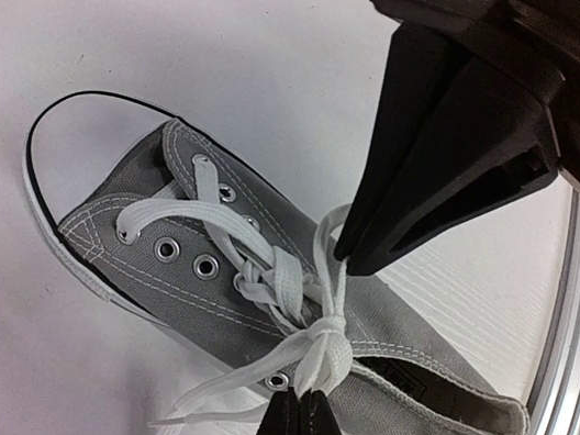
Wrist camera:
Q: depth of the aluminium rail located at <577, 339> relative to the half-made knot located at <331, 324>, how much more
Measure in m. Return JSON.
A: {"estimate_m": 0.111}
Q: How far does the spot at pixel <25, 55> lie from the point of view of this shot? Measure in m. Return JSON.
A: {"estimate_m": 0.184}
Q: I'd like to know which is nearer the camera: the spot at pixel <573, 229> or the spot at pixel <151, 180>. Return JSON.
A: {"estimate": "spot at pixel <151, 180>"}
